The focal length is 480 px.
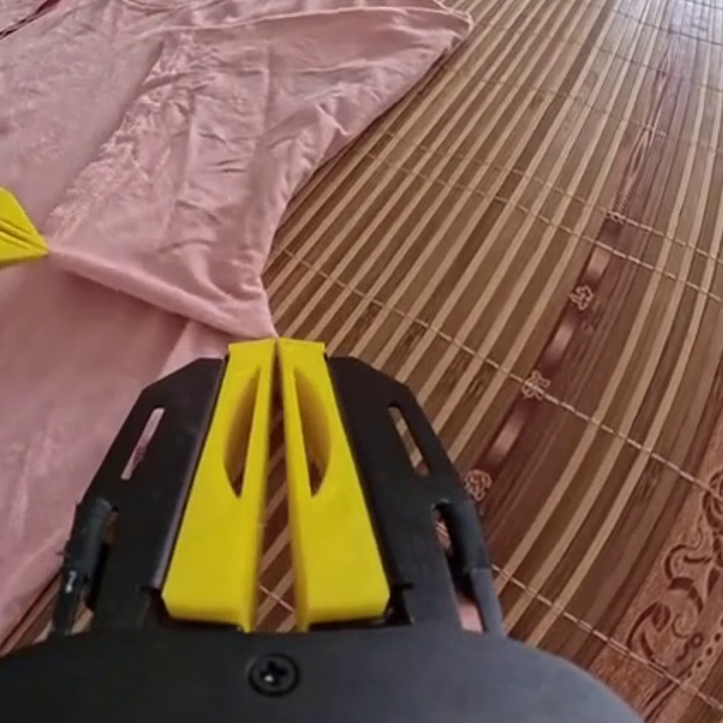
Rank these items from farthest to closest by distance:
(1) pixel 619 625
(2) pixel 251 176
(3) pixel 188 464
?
(2) pixel 251 176
(1) pixel 619 625
(3) pixel 188 464

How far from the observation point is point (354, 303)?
0.729 ft

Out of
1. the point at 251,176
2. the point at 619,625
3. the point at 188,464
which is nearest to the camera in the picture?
the point at 188,464

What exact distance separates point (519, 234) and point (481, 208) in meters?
0.02

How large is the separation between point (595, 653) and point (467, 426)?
10.7cm

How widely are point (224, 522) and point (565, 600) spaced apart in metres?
0.16

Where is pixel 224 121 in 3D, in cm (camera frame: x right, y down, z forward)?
(-7.8, -13.9, 25.1)

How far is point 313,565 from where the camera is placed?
0.07 meters

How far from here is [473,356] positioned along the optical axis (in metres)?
0.21

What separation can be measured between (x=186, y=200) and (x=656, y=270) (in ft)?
0.80

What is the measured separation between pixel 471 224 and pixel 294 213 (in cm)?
8.9

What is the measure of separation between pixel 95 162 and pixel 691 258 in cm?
33.9

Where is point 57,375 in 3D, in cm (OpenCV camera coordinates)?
(-15.3, 1.1, 21.6)

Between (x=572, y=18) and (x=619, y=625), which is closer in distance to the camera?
(x=619, y=625)

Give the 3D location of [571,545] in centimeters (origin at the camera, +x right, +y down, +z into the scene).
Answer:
(8.4, 7.4, 18.0)

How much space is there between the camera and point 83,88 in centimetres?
26.8

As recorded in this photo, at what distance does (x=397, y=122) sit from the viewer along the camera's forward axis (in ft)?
0.83

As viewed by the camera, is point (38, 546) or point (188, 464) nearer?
point (188, 464)

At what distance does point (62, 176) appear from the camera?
0.819ft

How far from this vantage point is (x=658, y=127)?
244 mm

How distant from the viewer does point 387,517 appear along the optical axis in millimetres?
76

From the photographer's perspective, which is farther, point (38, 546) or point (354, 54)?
point (354, 54)

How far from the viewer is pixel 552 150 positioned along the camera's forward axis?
242 mm
